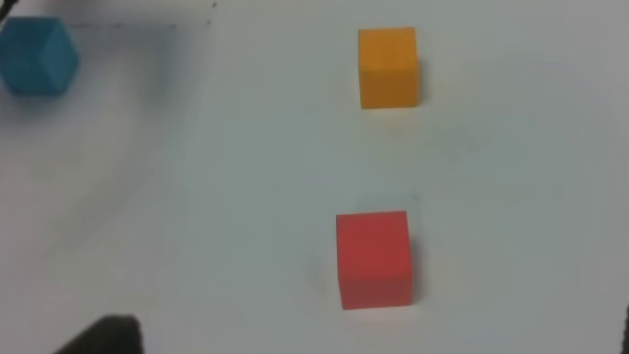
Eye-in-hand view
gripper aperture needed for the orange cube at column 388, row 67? ~3.9 centimetres
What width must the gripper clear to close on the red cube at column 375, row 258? ~3.9 centimetres
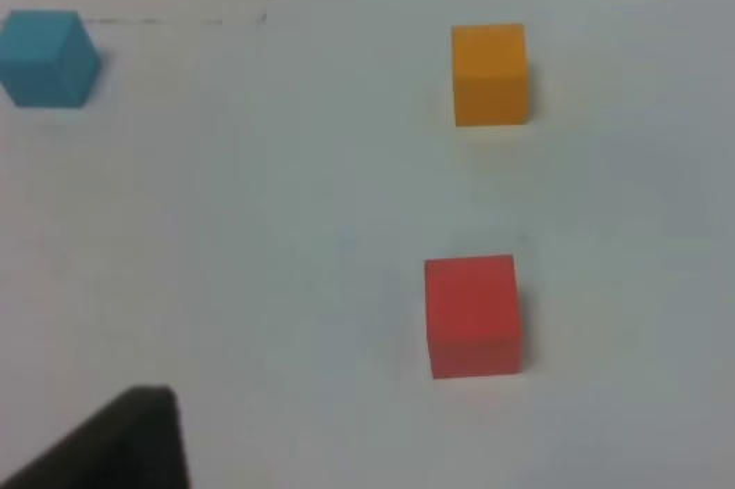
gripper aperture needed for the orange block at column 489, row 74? ~3.8 centimetres
